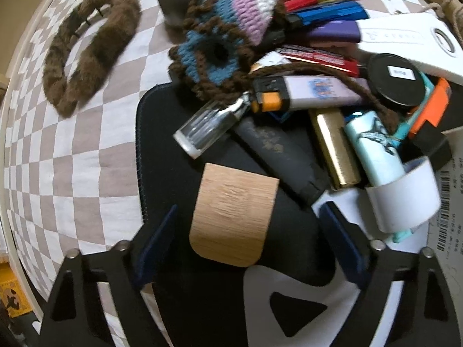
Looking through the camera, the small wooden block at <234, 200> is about 9.8 cm away.
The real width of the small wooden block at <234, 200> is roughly 3.9 cm.
